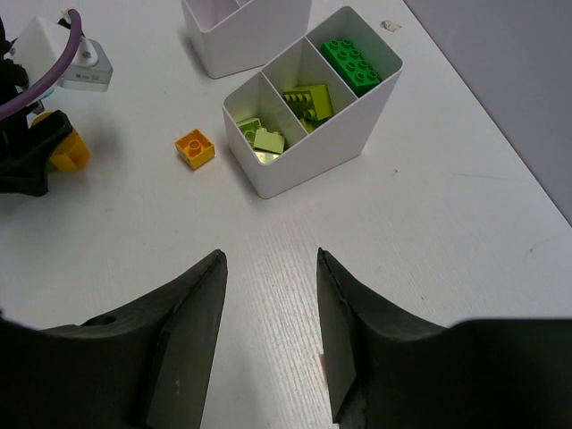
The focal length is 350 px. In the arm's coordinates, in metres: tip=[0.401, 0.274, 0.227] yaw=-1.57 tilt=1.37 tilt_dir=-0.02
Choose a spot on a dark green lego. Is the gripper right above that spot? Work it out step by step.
Dark green lego: at (346, 60)
Spot straight below the gripper: (258, 336)
Offset right in the image ≈ 0.074 m
Offset up in the image ≈ 0.246 m
Image right, in the arm's axes = (cos(yaw), sin(yaw)) = (cos(-1.57), sin(-1.57)) = (0.001, -1.000)
Image up, in the arm's axes = (-sin(yaw), cos(yaw)) = (1.000, 0.001)
Move = offset right · image right + offset up · image up = 0.074 · (0.001, -1.000) + 0.246 · (1.000, 0.001) = (0.246, -0.074) m
New position = tip + move = (0.401, 0.274) + (0.246, -0.074) = (0.647, 0.200) m
Length of the move = √(0.246² + (-0.074)²) = 0.257 m
Lined up (within 0.02 m)? 0.257 ≥ 0.02, so no
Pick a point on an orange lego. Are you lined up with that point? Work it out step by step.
Orange lego: at (195, 147)
Spot straight below the gripper: (258, 336)
Offset right in the image ≈ -0.081 m
Offset up in the image ≈ 0.204 m
Image right, in the arm's axes = (cos(yaw), sin(yaw)) = (cos(-1.57), sin(-1.57)) = (0.001, -1.000)
Image up, in the arm's axes = (-sin(yaw), cos(yaw)) = (1.000, 0.001)
Move = offset right · image right + offset up · image up = -0.081 · (0.001, -1.000) + 0.204 · (1.000, 0.001) = (0.204, 0.081) m
New position = tip + move = (0.401, 0.274) + (0.204, 0.081) = (0.605, 0.355) m
Length of the move = √(0.204² + 0.081²) = 0.219 m
Lined up (within 0.02 m)? 0.219 ≥ 0.02, so no
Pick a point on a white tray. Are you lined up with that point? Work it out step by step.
White tray: at (338, 140)
Spot straight below the gripper: (258, 336)
Offset right in the image ≈ 0.073 m
Offset up in the image ≈ 0.185 m
Image right, in the arm's axes = (cos(yaw), sin(yaw)) = (cos(-1.57), sin(-1.57)) = (0.001, -1.000)
Image up, in the arm's axes = (-sin(yaw), cos(yaw)) = (1.000, 0.001)
Move = offset right · image right + offset up · image up = 0.073 · (0.001, -1.000) + 0.185 · (1.000, 0.001) = (0.185, -0.073) m
New position = tip + move = (0.401, 0.274) + (0.185, -0.073) = (0.586, 0.201) m
Length of the move = √(0.185² + (-0.073)²) = 0.199 m
Lined up (within 0.02 m)? 0.199 ≥ 0.02, so no
